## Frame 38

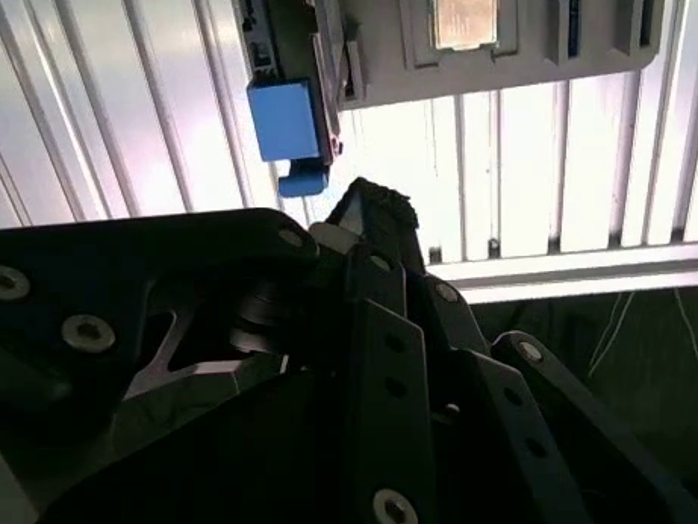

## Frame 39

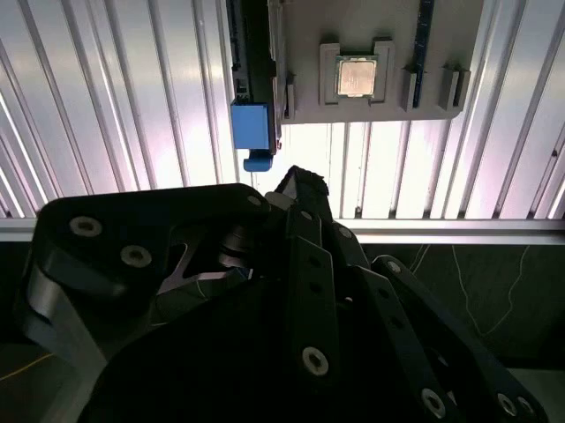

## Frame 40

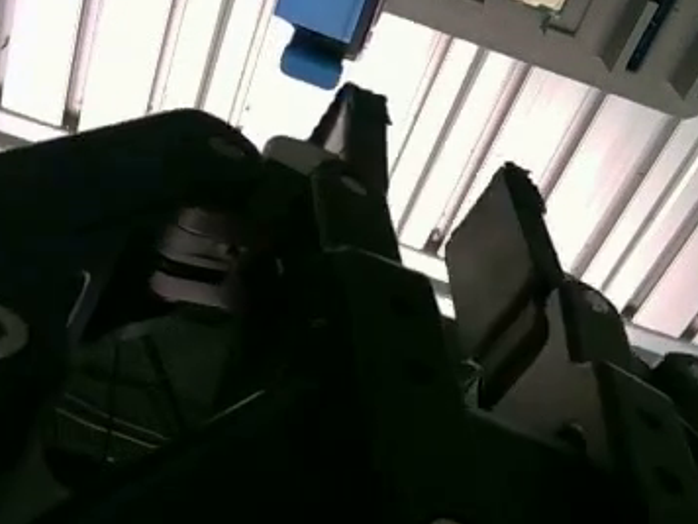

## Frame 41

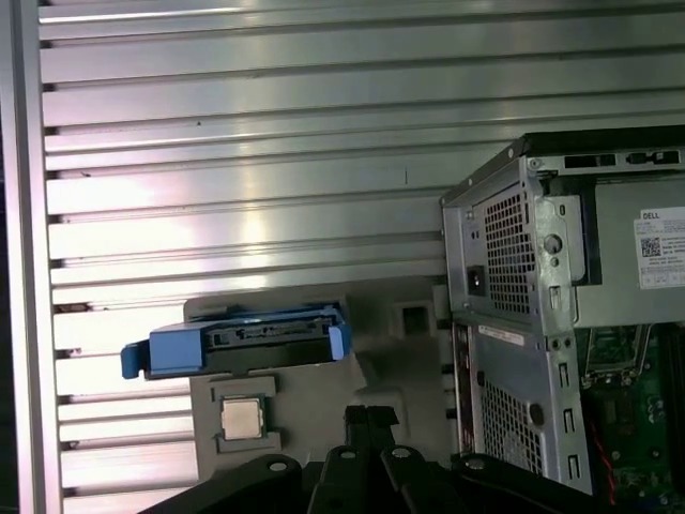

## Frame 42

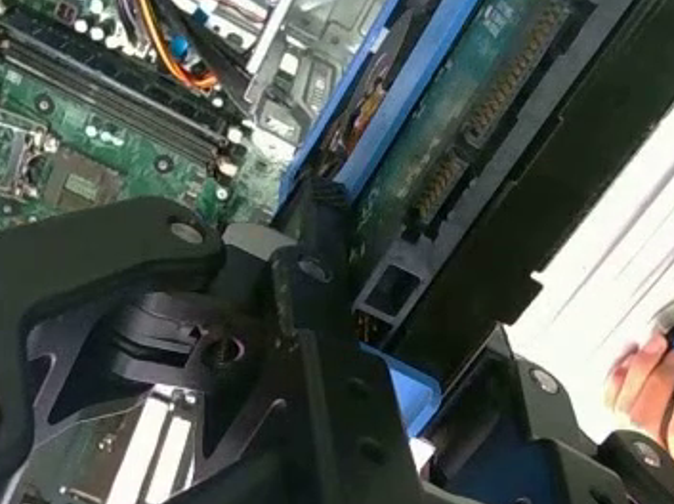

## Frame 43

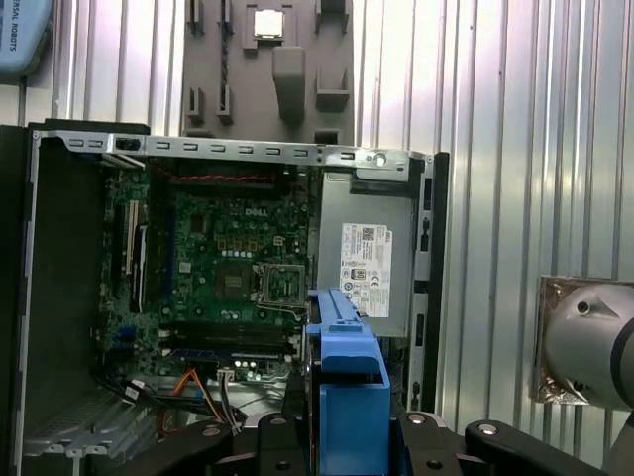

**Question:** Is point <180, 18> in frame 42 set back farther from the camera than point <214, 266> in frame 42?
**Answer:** Yes

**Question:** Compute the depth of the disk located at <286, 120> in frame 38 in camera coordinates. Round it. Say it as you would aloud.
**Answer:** Twenty centimetres

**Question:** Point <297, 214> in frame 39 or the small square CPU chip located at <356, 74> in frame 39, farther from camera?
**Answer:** The small square CPU chip located at <356, 74> in frame 39

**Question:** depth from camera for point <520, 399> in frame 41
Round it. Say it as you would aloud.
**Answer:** Twenty-four centimetres

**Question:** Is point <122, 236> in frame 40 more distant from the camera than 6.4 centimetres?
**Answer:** Yes

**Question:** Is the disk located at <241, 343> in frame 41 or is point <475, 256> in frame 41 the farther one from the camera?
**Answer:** Point <475, 256> in frame 41

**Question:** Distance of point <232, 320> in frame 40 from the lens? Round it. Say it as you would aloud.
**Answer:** Eleven centimetres

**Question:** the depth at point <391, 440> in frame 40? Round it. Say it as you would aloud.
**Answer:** Seven centimetres

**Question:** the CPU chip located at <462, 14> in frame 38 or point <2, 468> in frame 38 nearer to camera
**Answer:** Point <2, 468> in frame 38

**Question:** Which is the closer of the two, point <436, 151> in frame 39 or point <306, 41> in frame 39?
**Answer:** Point <306, 41> in frame 39

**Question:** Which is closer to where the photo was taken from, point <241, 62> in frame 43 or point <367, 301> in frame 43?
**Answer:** Point <367, 301> in frame 43

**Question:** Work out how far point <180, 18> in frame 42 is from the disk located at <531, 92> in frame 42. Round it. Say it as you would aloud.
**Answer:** Twenty-nine centimetres

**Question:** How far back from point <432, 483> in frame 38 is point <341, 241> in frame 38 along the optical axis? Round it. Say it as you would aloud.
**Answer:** Six centimetres

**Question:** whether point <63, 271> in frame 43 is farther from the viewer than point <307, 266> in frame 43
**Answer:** No

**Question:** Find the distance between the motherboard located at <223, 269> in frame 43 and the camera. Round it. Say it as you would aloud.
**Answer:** Forty-seven centimetres

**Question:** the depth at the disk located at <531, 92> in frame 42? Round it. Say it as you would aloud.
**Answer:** Eleven centimetres

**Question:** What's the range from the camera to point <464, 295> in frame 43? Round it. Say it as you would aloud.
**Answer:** Fifty centimetres

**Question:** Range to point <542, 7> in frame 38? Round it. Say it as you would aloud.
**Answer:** Thirty-two centimetres

